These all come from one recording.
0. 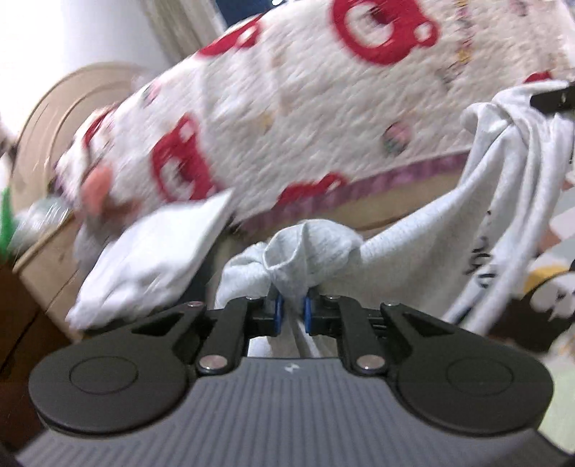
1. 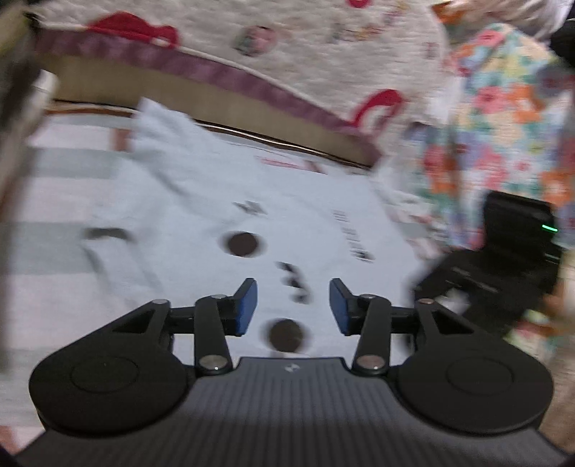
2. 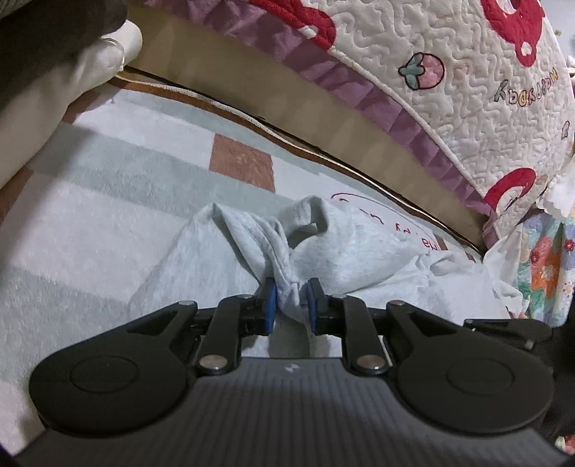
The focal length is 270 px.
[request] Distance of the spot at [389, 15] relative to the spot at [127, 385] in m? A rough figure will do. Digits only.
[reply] 0.36
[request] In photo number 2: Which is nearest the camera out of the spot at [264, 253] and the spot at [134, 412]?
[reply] spot at [134, 412]
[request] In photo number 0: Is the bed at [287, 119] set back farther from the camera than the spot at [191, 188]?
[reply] nope
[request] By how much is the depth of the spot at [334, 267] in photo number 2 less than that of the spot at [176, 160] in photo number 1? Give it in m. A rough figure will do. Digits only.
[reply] 0.17
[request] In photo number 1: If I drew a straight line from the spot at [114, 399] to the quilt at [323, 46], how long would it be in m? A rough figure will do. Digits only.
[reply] 0.59
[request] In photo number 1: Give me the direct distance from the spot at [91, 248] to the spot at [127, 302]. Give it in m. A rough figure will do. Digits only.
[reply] 0.07
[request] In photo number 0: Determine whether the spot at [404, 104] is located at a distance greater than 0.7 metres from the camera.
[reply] nope
